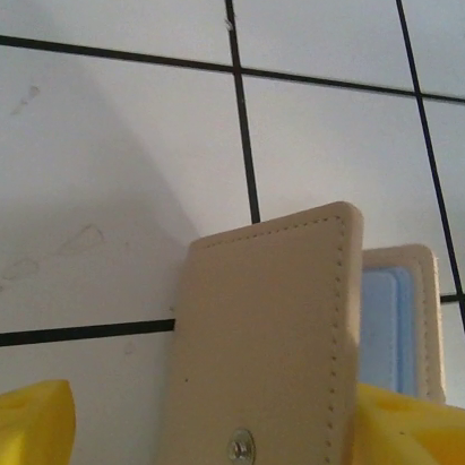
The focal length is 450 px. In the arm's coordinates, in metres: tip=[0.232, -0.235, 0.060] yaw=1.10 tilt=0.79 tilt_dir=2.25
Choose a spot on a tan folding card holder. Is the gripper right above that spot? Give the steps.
Tan folding card holder: pixel (260, 402)
Spot straight below the gripper: (135, 386)
Error right in the picture ≈ 0.014 m
Error up in the picture ≈ 0.001 m
Picture right, in the arm's axes = (cos(yaw), sin(yaw)) = (cos(1.10), sin(1.10)) = (0.454, 0.891)
Picture up, in the arm's axes = (-sin(yaw), cos(yaw)) = (-0.891, 0.454)
Move = error right × picture right + error up × picture up = 0.014 × (0.454, 0.891) + 0.001 × (-0.891, 0.454) = (0.005, 0.013) m
Target = tip + move = (0.232, -0.235) + (0.005, 0.013) = (0.237, -0.222) m
Distance to move = √(0.005² + 0.013²) = 0.014 m
Lined up (within 0.02 m)? 0.014 < 0.02, so yes
